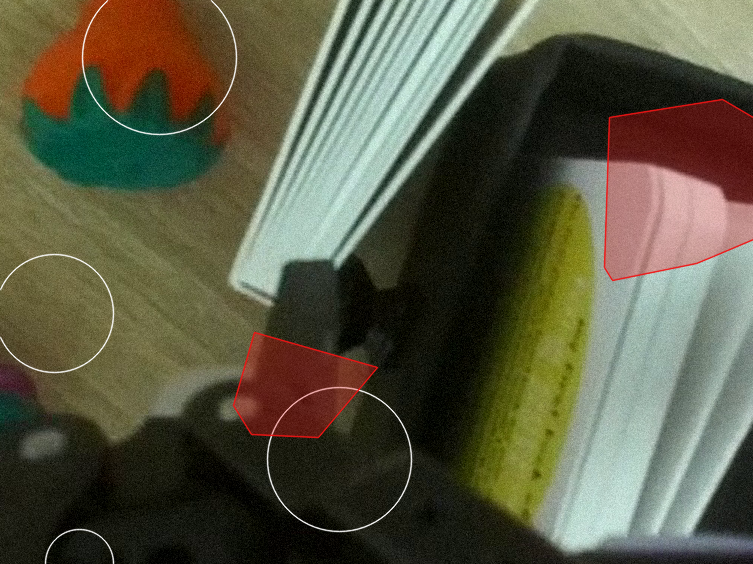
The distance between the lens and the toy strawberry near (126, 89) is 22 cm.
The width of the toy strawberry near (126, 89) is 4 cm.
